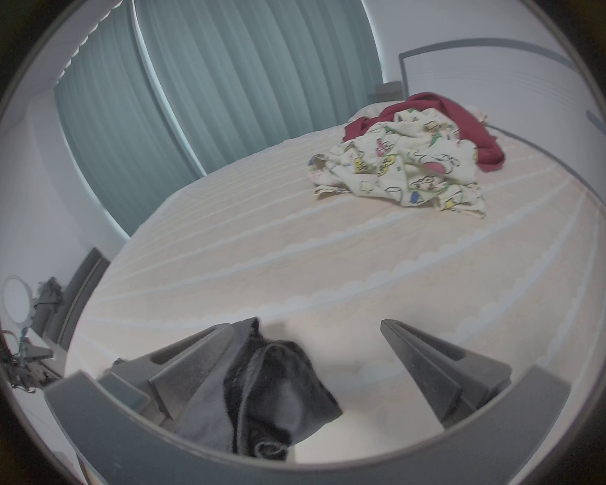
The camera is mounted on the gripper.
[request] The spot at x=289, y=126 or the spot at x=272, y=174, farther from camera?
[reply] spot at x=289, y=126
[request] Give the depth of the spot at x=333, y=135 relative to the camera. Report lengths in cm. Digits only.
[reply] 71.1
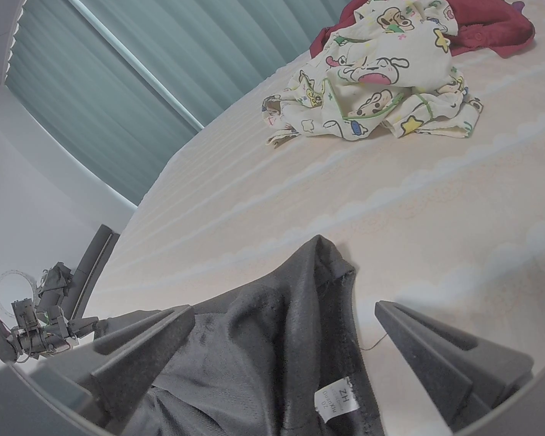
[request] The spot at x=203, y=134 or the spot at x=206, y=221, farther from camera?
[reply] spot at x=203, y=134
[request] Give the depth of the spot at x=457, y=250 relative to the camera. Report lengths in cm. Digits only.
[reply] 8.9
